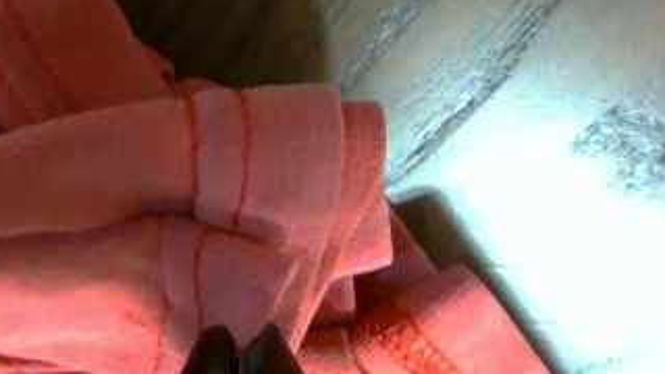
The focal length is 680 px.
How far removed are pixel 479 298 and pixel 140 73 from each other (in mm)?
63

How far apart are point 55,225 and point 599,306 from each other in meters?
0.097

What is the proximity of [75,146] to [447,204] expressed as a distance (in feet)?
0.210

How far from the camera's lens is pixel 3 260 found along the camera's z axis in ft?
0.282

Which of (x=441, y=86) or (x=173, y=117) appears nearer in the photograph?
(x=173, y=117)

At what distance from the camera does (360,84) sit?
0.348ft

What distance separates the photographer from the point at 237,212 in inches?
3.37

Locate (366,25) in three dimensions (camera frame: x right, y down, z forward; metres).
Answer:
(0.005, -0.024, 0.101)

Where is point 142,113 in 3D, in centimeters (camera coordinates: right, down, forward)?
(-2.3, -0.9, 8.0)

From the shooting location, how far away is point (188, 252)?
0.087 metres

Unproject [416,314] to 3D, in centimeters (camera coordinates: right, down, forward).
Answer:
(1.3, 2.0, 11.1)

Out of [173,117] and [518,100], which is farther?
[518,100]

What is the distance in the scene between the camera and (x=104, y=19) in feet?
0.284

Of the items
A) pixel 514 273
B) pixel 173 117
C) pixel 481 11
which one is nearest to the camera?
pixel 173 117

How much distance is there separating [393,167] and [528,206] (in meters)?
0.024

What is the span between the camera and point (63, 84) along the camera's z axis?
0.087 metres

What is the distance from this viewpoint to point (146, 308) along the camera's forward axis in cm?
9.2

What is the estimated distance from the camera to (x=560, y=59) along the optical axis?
0.349ft

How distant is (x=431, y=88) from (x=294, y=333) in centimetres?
4.3

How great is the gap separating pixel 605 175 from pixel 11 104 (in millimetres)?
93

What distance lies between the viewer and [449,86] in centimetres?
10.7

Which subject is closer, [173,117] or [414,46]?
[173,117]

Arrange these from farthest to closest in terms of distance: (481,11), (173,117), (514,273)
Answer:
1. (514,273)
2. (481,11)
3. (173,117)
